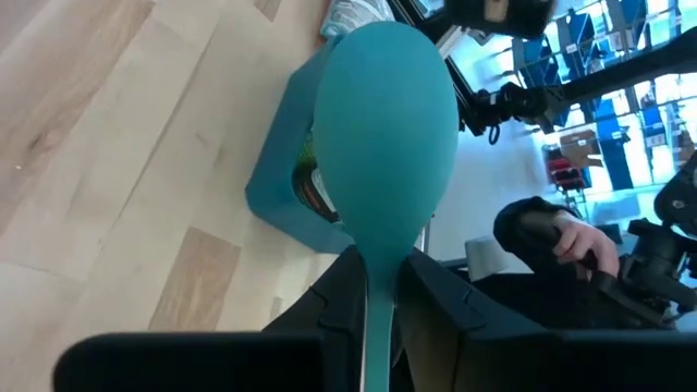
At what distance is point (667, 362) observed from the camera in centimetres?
3.6

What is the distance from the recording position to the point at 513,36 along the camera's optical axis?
19.1 cm

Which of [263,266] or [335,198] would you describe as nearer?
[335,198]

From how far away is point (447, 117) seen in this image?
0.287 ft

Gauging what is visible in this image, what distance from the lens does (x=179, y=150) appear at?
25.9cm

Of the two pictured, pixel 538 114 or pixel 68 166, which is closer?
pixel 68 166

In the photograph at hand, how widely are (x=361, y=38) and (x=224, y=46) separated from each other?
0.872 feet

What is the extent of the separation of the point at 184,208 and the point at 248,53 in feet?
0.529

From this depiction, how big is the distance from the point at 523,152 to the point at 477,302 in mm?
4556

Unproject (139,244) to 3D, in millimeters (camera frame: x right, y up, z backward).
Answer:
(-137, -29, -228)

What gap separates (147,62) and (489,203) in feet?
10.058

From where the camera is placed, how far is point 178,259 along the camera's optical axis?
24.5 centimetres

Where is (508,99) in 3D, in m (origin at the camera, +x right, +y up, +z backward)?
(0.313, 0.200, -0.699)

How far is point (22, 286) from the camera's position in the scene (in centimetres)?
18.2

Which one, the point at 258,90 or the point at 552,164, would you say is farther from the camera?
the point at 552,164

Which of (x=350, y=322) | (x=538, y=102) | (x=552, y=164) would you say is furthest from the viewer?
(x=552, y=164)

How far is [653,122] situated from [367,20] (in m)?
4.296

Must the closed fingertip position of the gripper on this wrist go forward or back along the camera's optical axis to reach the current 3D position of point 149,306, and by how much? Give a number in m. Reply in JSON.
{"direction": "forward", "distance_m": 0.116}

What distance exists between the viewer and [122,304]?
0.214 m

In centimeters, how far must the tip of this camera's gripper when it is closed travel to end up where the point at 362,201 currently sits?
2.8

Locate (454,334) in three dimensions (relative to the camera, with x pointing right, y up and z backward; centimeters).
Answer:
(1.8, -2.3, -6.1)

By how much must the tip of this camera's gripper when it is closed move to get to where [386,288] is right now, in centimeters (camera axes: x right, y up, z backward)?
(-0.1, -0.5, 1.4)

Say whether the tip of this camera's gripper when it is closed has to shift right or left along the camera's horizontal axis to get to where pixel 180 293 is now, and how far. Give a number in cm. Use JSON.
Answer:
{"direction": "left", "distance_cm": 12.8}

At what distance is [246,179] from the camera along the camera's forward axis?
30.1cm

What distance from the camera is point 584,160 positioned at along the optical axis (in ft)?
12.695

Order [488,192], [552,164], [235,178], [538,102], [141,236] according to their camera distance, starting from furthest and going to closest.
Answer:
[552,164] > [488,192] > [538,102] > [235,178] > [141,236]
